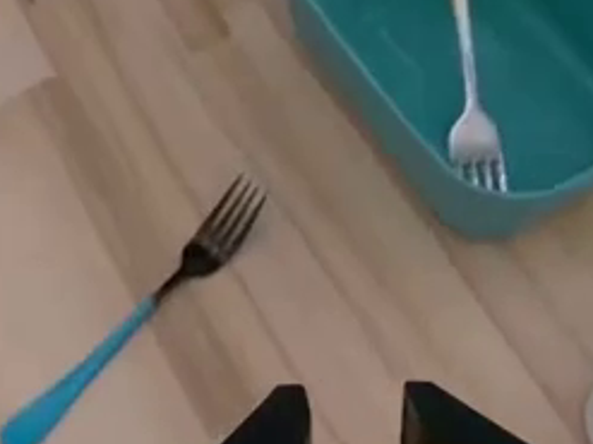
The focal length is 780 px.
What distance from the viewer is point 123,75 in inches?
17.21

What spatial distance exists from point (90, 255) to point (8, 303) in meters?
0.046

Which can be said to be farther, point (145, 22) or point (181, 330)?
point (145, 22)

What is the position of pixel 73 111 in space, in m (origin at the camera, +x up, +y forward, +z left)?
(0.060, 0.429, 0.122)

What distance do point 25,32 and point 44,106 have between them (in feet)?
0.172

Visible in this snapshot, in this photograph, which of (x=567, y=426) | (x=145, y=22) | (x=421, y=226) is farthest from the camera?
(x=145, y=22)

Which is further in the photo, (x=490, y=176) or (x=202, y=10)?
(x=202, y=10)

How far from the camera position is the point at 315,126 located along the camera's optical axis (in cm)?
42.0

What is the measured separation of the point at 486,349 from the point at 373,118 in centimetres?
12.4

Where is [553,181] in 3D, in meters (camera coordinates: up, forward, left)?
(0.020, 0.398, -0.130)

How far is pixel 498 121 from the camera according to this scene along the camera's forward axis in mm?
414

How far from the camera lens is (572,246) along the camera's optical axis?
1.274 ft

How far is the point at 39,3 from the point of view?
1.505ft

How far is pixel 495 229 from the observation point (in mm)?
371

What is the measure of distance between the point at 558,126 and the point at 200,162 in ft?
0.617

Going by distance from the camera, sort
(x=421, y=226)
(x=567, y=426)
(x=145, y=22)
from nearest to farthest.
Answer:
1. (x=567, y=426)
2. (x=421, y=226)
3. (x=145, y=22)

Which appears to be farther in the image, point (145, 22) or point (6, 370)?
point (145, 22)

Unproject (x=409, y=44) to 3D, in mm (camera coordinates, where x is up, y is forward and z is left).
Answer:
(97, 435, -62)

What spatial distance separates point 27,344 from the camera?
0.376 meters

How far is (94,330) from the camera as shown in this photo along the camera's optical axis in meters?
0.378

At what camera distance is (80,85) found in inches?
17.13

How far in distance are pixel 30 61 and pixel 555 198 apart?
0.966 ft

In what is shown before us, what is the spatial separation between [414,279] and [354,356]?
4.9 centimetres
